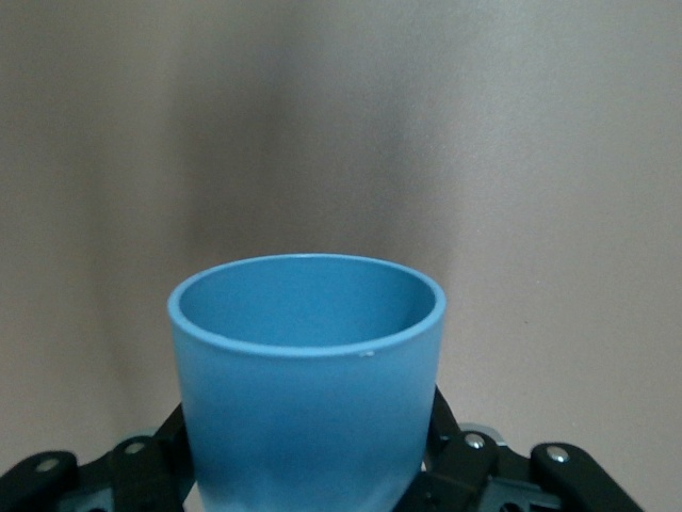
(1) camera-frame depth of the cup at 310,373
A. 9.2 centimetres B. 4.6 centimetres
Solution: A
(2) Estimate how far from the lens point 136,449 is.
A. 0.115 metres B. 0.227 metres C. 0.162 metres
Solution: A
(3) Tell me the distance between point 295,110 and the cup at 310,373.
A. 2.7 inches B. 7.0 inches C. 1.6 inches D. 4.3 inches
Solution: B
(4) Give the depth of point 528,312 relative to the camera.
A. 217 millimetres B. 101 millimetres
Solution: A
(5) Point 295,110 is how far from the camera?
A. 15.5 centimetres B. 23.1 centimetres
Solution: B
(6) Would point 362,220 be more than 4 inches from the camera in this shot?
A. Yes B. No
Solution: A
